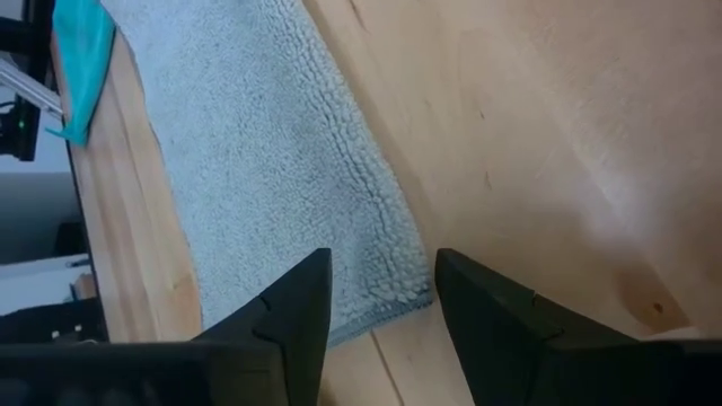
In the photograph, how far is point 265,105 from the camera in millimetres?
142

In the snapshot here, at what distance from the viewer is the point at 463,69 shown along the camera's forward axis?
0.300 ft

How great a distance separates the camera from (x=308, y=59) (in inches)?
4.83

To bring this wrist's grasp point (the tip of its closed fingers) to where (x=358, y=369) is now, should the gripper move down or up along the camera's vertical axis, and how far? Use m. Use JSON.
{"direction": "down", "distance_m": 0.040}

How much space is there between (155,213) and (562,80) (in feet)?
0.813

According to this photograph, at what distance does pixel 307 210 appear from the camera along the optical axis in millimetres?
130

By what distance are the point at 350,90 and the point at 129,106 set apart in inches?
8.84

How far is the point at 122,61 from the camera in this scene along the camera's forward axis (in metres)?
0.272

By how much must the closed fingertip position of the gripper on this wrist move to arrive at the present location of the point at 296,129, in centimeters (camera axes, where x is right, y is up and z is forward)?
(-3.3, 4.4, 2.1)

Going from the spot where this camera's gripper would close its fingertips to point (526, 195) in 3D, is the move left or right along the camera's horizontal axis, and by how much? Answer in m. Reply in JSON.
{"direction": "right", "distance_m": 0.028}

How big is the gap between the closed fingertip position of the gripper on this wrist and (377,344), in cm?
3.0

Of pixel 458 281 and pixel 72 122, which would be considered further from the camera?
pixel 72 122

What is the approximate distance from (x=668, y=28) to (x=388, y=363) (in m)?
0.108

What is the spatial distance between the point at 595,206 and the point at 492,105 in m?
0.032

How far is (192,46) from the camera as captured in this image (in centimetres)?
18.4

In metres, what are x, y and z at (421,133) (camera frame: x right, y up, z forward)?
(0.017, 0.019, 0.101)

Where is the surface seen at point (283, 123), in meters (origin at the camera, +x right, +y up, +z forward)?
(-0.028, 0.029, 0.135)

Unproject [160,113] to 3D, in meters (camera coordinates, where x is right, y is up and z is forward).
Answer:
(-0.117, 0.052, 0.217)

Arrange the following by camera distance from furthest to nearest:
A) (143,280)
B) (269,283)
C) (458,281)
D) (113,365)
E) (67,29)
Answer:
(67,29) > (143,280) > (269,283) > (458,281) > (113,365)

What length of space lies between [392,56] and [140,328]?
302mm

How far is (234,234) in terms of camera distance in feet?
0.543

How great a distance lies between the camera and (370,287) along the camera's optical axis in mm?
110

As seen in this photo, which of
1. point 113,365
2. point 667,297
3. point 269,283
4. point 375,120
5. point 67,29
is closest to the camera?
point 113,365

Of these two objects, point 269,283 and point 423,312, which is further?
point 269,283

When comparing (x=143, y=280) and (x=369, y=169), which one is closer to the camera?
(x=369, y=169)

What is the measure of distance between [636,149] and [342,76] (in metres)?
0.080

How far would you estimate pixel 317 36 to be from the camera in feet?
0.402
